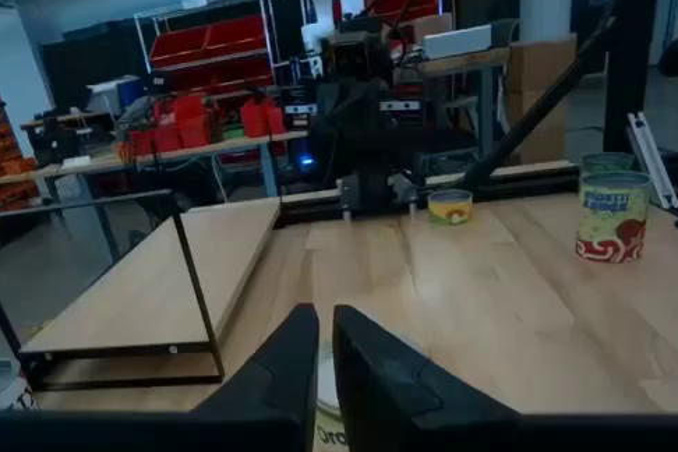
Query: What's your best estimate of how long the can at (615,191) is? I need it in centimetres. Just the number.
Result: 9.8
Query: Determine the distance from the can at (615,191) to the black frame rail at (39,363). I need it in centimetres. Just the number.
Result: 60.7
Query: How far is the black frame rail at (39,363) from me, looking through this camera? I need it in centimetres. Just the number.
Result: 43.7
